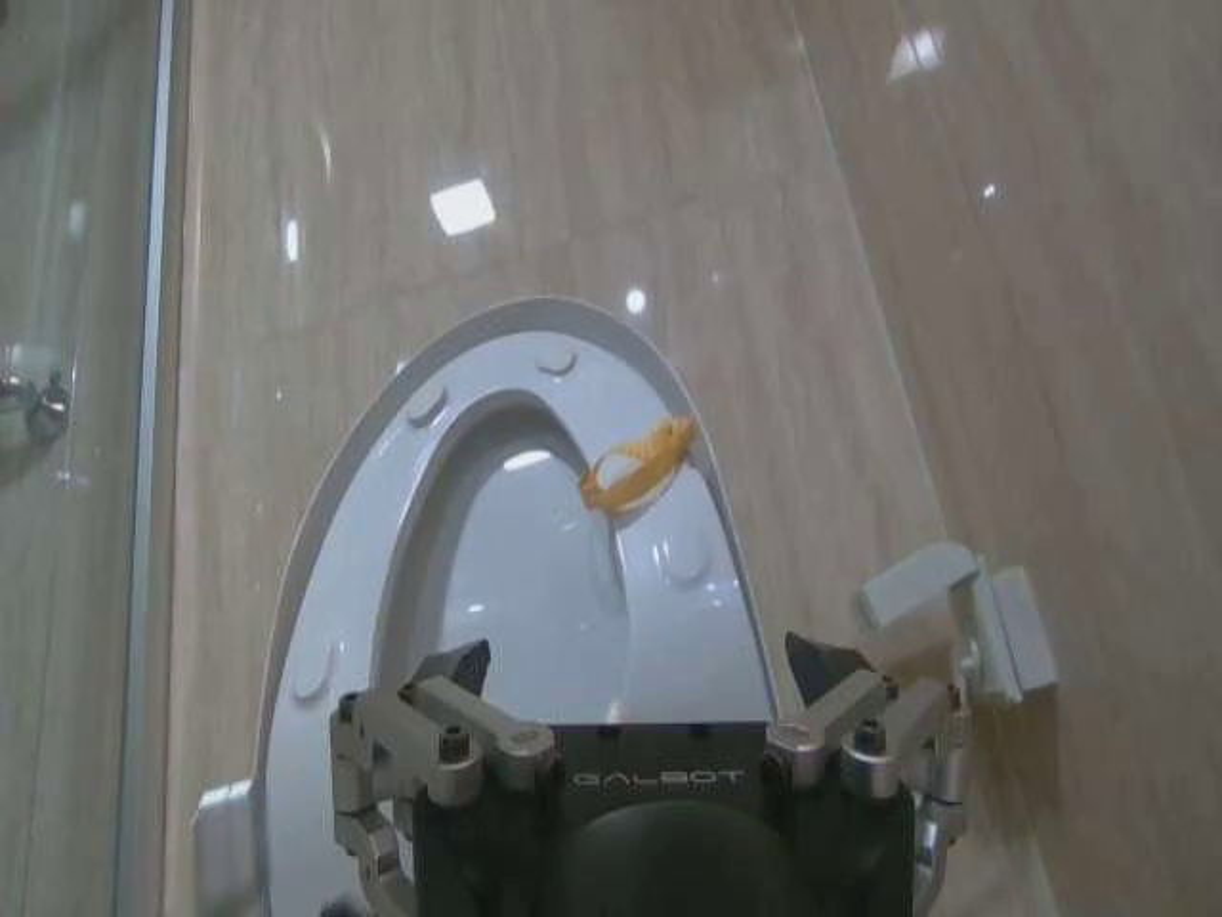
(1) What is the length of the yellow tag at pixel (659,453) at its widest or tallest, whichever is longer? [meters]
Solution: ~0.092 meters.
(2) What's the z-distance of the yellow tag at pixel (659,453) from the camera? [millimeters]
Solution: ~477 millimeters.
